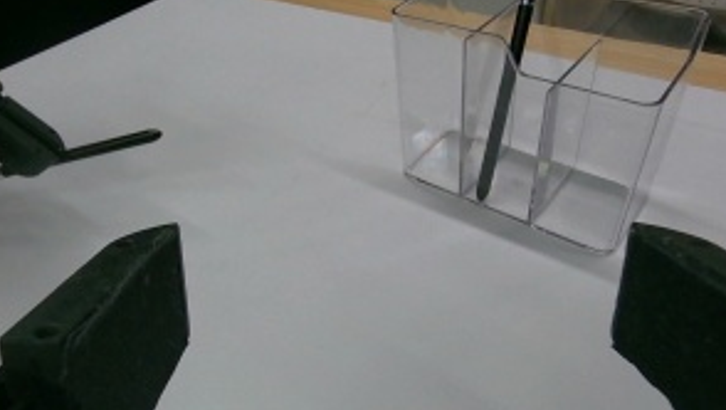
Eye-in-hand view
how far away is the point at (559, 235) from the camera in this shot 276 mm
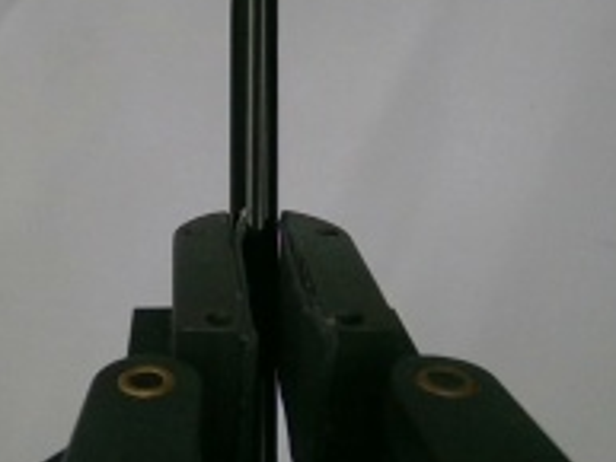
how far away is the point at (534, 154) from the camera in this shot 246 mm
